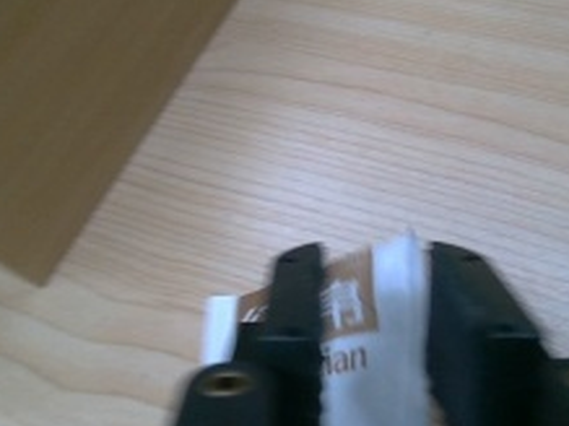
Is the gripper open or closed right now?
The gripper is open, with a gap between its two fingers.

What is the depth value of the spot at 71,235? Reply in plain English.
Somewhere near 17.9 cm.

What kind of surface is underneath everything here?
A light wood-grain surface

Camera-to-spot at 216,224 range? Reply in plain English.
Its depth is about 17.0 cm.

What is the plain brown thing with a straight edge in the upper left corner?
It's a flat brown object with a pointed corner, but I can't tell exactly what it is.

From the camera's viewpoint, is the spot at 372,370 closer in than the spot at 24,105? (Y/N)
Y.

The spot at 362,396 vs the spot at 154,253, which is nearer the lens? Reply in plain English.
That's the spot at 362,396.

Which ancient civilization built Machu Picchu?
The Inca

